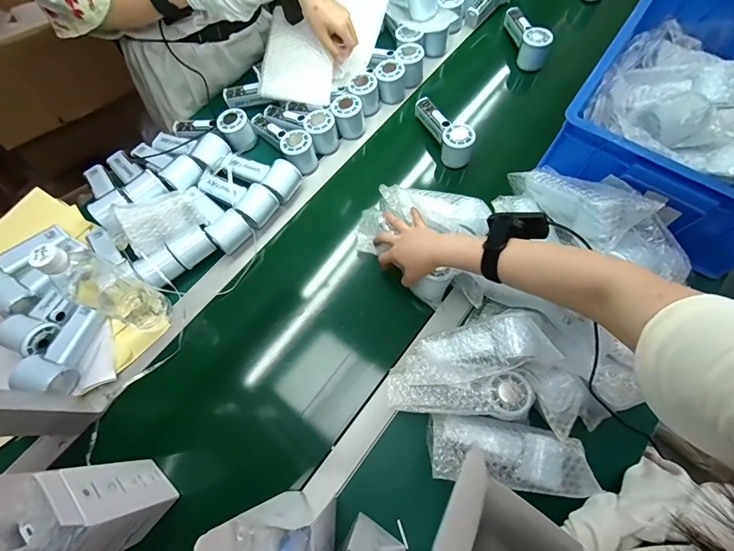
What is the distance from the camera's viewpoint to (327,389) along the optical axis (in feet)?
7.913

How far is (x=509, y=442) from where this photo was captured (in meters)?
0.457

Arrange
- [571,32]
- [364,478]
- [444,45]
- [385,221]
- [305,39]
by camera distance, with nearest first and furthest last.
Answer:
[364,478] → [385,221] → [305,39] → [444,45] → [571,32]

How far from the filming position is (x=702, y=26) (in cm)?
67.0

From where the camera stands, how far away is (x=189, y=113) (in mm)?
750

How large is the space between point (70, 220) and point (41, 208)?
4.3 centimetres

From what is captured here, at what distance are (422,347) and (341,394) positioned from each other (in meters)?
2.041

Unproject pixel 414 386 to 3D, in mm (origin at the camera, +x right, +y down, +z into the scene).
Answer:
(62, 147, 483)

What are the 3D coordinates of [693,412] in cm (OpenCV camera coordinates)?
(19.2, 8.1, 21.4)

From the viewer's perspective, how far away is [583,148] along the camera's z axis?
537mm

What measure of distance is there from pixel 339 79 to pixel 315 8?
0.119 meters

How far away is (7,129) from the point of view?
34.36 inches

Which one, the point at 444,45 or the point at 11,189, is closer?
the point at 444,45

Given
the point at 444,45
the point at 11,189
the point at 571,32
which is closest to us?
the point at 444,45

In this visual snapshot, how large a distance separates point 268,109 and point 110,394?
0.558 metres

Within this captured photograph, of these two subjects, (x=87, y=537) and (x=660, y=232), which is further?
(x=660, y=232)

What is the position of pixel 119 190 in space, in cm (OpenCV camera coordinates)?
(-42.3, -14.5, 62.4)

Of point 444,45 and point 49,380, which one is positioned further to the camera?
point 444,45

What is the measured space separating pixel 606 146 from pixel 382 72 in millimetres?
419

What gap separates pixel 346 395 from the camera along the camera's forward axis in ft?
7.776

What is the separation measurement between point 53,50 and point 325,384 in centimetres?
207.1

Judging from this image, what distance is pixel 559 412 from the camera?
46.5 centimetres

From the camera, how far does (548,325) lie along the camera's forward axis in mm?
500
